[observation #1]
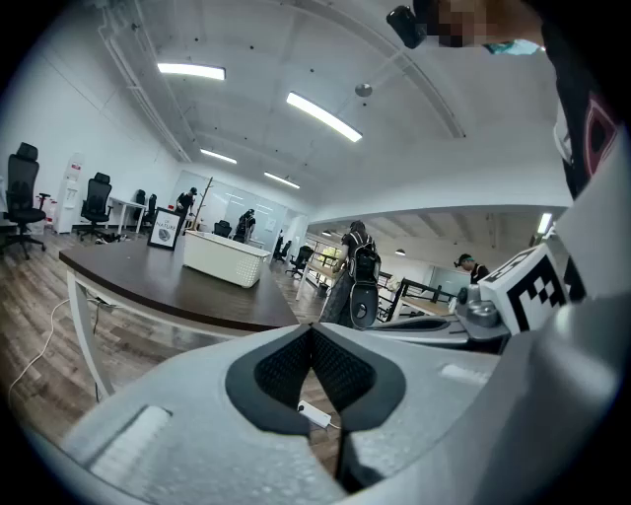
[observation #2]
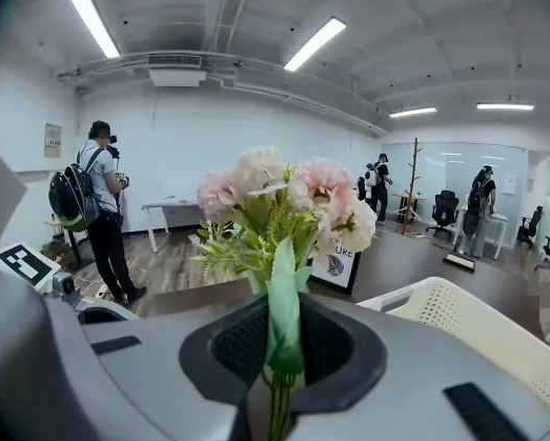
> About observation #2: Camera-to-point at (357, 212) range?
Roughly 12cm
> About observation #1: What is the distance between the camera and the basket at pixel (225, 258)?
Roughly 53cm
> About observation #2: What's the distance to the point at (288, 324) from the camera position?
Roughly 9cm
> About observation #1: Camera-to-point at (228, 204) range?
Roughly 471cm
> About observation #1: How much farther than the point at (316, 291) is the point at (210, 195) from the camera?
Roughly 60cm
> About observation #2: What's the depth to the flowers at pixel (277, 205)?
Roughly 11cm
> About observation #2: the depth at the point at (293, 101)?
Roughly 302cm
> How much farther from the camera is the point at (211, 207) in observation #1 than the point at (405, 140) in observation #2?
93cm
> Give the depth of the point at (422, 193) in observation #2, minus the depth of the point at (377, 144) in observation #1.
46cm
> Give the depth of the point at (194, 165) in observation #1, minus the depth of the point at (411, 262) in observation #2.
357cm
